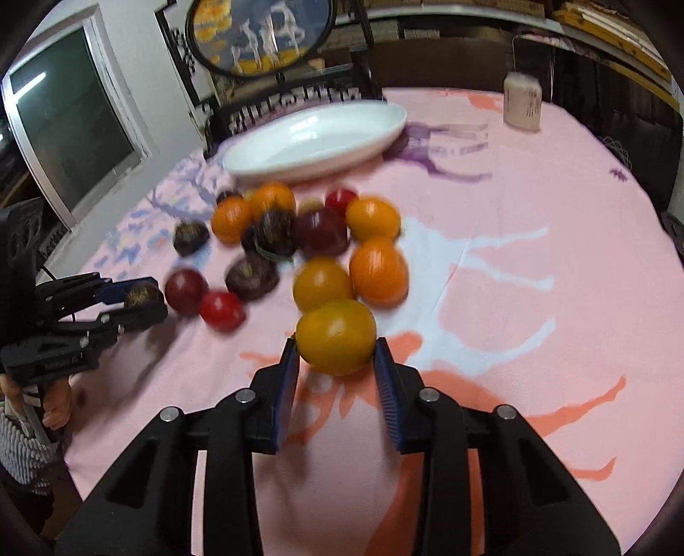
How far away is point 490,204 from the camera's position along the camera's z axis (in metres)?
0.191

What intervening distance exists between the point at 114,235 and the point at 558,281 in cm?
64.4

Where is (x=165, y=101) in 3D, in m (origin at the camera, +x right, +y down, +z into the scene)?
(-0.908, -0.935, 0.920)

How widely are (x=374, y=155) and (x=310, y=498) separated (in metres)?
0.298

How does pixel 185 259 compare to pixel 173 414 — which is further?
pixel 185 259

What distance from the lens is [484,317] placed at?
135mm

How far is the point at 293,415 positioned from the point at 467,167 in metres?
0.270

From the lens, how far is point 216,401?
0.134 metres

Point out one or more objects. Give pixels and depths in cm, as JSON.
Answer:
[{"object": "yellow-orange fruit", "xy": [337, 335], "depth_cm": 10.8}, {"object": "pink-clothed table", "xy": [535, 299], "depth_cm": 13.0}]

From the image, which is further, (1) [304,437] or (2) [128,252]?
(2) [128,252]

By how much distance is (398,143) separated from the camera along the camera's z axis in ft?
0.960

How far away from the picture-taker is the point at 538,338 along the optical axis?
115 mm

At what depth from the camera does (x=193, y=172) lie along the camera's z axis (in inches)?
17.57

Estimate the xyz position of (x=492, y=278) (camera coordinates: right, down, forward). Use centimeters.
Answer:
(9.9, -0.1, 14.9)

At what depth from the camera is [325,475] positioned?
3.96 inches

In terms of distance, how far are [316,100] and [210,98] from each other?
0.236 meters

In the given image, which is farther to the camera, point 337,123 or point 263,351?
point 337,123

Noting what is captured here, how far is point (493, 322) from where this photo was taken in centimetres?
13.1
